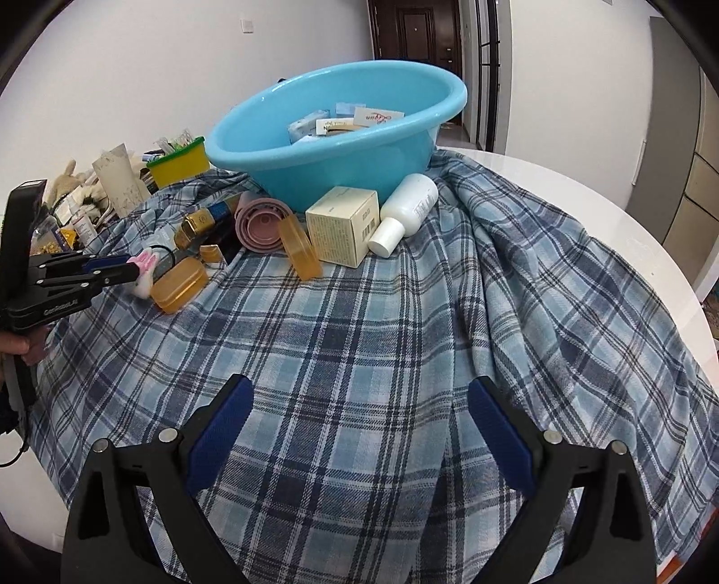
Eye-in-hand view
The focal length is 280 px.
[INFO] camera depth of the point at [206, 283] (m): 0.240
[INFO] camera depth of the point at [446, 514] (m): 0.101
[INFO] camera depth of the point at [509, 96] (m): 0.972
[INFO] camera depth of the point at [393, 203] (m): 0.232
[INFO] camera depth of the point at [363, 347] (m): 0.182
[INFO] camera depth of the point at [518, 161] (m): 0.413
